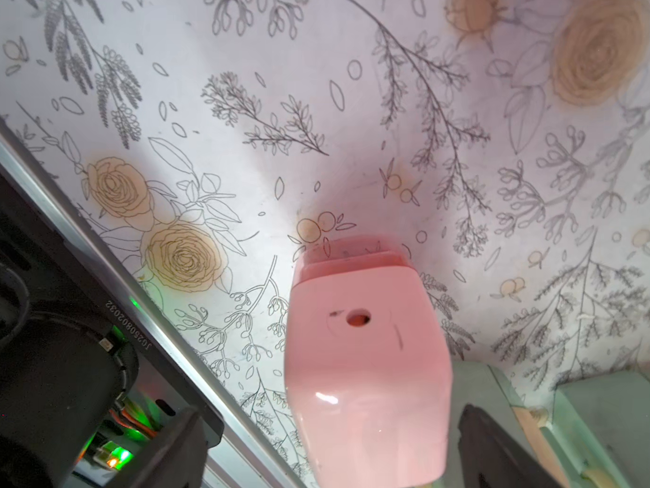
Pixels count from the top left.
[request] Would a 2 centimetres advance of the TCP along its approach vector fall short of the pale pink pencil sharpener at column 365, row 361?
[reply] nope
